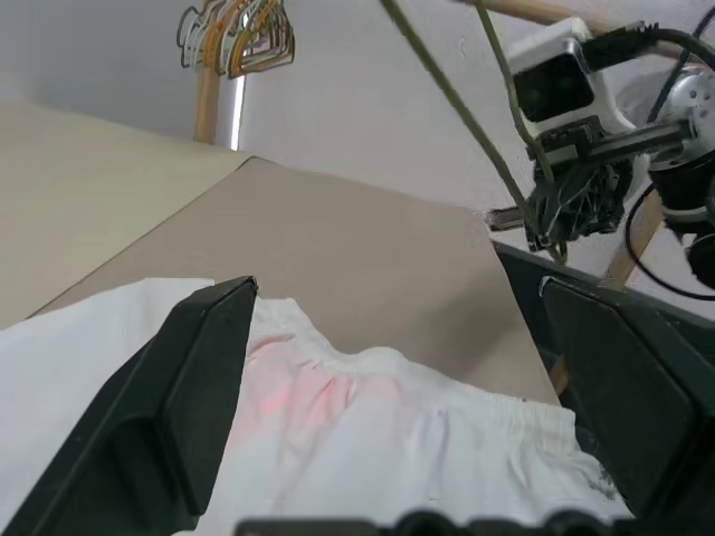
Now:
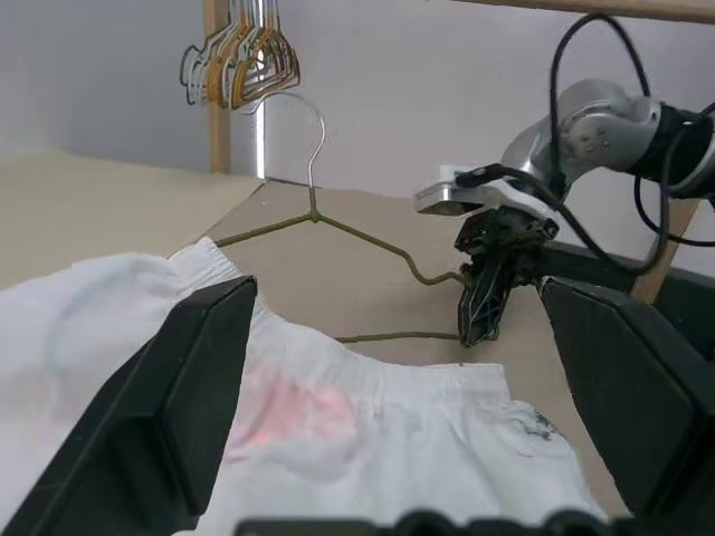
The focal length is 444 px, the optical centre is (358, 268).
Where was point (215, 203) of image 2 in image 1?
[199, 171]
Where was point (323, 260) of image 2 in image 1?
[307, 237]
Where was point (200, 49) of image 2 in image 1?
[199, 12]
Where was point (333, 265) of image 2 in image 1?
[317, 242]
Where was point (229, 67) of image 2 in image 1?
[229, 35]
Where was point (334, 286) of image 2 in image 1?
[318, 262]
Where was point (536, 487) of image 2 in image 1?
[504, 458]
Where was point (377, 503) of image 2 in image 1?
[356, 461]
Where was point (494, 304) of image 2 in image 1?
moved
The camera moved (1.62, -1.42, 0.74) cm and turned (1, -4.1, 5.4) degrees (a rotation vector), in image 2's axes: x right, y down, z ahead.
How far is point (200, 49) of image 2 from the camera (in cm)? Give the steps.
In image 1: (199, 12)
Lens distortion: small
With the camera's turn undone = (199, 12) rotated by (-1, 4.1, -5.4) degrees = (213, 42)
Parallax in x = 213 - 200 = 13 px
Pixels from centre = 213 - 358 = -145 px
Depth = (focal length * move right - pixels from centre * move ahead) / parallax = (444 * 1.62 - (-145) * 0.74) / 13 = (719.28 - (-107.3)) / 13 = 826.58 / 13 = 63.6 cm
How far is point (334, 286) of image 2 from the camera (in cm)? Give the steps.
In image 1: (318, 262)
Lens distortion: small
With the camera's turn undone = (318, 262) rotated by (-1, 4.1, -5.4) degrees = (350, 272)
Parallax in x = 350 - 334 = 16 px
Pixels from centre = 350 - 358 = -8 px
Depth = (focal length * move right - pixels from centre * move ahead) / parallax = (444 * 1.62 - (-8) * 0.74) / 16 = (719.28 - (-5.92)) / 16 = 725.2 / 16 = 45.3 cm
